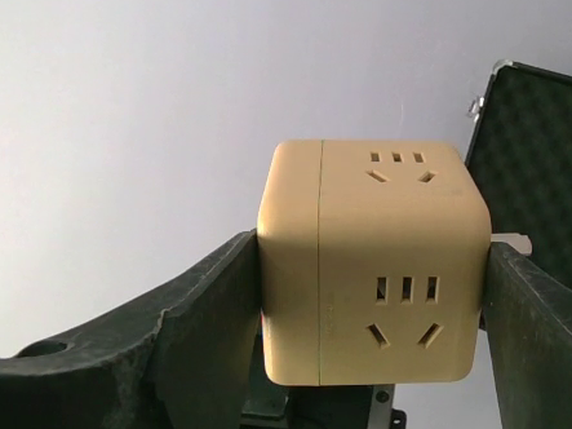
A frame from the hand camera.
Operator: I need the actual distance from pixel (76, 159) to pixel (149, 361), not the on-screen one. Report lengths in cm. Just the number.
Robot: 69.2
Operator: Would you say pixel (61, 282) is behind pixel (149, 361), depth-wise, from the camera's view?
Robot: yep
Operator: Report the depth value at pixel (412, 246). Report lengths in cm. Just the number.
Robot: 13.2
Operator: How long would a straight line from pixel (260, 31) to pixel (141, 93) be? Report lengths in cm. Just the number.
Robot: 16.3
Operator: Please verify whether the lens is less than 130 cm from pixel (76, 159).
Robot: yep
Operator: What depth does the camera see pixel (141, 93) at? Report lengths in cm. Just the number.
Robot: 71.4
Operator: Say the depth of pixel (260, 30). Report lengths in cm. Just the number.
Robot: 69.3
